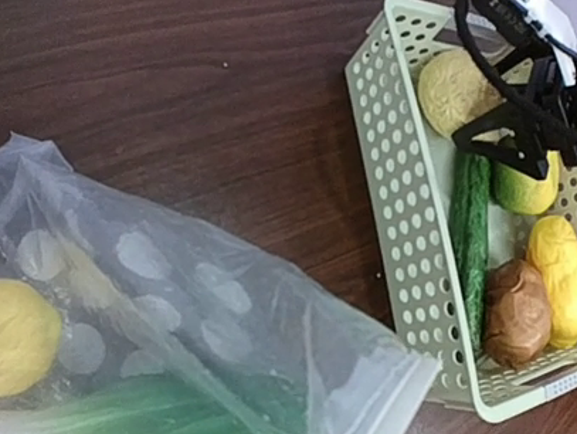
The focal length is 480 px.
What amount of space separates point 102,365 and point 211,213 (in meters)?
0.120

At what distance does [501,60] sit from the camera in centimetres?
34.1

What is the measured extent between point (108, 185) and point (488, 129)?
0.267 metres

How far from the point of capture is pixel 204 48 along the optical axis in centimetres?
33.7

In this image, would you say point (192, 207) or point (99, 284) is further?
point (192, 207)

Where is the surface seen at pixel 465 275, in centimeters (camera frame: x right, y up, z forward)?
(13.0, -4.3, 33.1)

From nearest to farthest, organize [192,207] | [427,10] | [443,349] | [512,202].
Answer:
[443,349] < [192,207] < [427,10] < [512,202]

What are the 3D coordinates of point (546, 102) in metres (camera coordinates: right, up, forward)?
(0.171, 0.079, 0.281)

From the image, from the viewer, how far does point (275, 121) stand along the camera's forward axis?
34.3cm

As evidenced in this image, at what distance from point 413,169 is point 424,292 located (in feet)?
0.260

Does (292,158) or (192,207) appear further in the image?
(292,158)

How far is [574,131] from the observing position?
0.276m

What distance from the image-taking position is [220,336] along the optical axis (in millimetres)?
215

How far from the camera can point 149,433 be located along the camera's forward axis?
0.214 m

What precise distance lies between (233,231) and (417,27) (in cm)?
21.0

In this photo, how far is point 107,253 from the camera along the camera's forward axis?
234mm

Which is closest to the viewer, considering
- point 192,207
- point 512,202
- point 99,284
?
point 99,284

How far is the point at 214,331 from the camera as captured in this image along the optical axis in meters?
0.217

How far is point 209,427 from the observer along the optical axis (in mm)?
212

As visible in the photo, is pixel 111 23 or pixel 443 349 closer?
pixel 443 349

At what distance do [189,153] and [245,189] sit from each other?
0.148 ft

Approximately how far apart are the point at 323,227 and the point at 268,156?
0.063 metres

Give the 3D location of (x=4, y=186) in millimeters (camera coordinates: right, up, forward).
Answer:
(-167, 19, 248)
